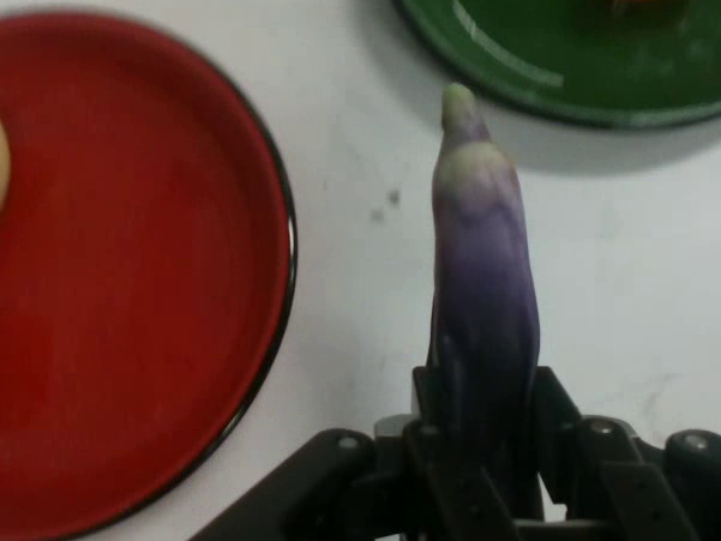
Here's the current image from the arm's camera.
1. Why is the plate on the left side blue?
It's red, not blue.
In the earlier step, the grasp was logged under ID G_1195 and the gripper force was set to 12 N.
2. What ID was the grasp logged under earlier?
The grasp was logged under ID G_1195.
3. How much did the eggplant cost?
I can't tell what the eggplant cost from a photo.
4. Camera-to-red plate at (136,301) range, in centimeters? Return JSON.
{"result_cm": 33.6}
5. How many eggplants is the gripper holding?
The gripper is holding one eggplant.
